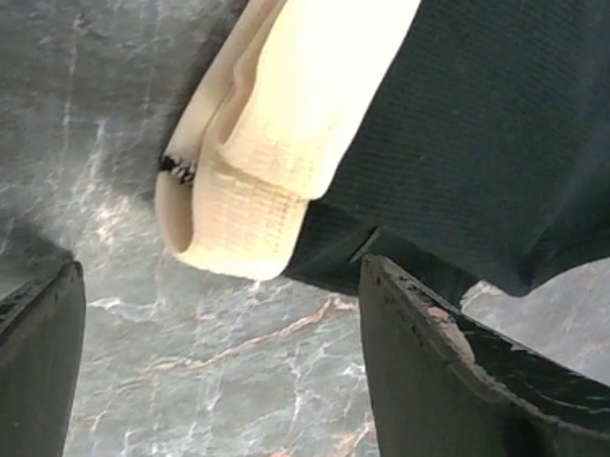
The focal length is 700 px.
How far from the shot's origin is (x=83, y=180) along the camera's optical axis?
0.137 m

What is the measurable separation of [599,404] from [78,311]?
97mm

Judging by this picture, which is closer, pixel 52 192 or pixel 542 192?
pixel 52 192

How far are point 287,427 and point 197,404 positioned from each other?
0.159ft

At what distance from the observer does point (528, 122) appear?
204 mm

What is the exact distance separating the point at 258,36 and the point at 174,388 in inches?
3.94

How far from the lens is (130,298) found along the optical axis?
0.162 m

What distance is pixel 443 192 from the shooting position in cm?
19.2

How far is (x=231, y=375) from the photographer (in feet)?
0.666

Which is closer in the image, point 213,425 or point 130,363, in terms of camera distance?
point 130,363

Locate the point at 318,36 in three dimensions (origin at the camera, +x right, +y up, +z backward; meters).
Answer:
(0.002, 0.039, -0.140)

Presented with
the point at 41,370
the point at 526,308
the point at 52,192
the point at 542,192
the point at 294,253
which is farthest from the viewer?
the point at 526,308

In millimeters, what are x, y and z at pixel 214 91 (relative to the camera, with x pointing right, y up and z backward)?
(-19, 29, -145)

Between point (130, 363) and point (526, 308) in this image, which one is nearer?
point (130, 363)

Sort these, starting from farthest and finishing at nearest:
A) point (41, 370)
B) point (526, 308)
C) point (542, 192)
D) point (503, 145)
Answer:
point (526, 308), point (542, 192), point (503, 145), point (41, 370)

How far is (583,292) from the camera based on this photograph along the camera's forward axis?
346 mm

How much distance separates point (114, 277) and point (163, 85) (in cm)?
4.6

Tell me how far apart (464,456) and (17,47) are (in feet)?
0.306

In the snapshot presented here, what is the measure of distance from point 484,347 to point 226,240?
0.069 meters

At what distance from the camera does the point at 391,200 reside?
0.584 ft

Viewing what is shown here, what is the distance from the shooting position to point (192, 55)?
0.453 feet

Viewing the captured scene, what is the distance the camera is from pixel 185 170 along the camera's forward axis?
14.9 cm

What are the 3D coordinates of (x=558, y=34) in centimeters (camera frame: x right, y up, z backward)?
(6.6, 5.1, -18.9)
